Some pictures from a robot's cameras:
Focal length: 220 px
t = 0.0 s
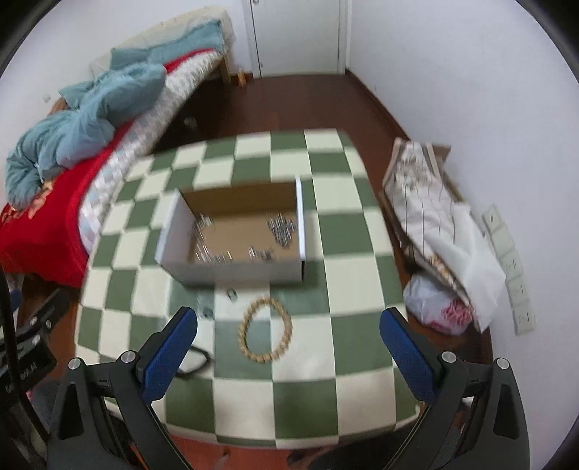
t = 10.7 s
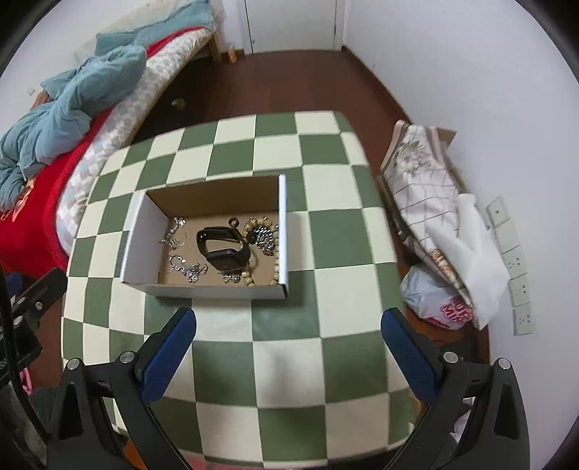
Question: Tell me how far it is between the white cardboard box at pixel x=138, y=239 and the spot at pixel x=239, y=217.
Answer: 13.5 centimeters

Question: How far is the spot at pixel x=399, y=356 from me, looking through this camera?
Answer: 8.5 centimeters

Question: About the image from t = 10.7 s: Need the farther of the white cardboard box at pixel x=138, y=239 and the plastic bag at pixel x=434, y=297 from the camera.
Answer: The plastic bag

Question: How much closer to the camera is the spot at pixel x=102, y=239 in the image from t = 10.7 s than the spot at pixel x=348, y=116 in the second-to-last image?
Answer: 99.1 centimeters

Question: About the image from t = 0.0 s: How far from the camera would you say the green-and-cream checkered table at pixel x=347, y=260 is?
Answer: 30.4 centimeters

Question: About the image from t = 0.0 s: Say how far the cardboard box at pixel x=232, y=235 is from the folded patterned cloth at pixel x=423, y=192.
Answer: 65.3 centimeters

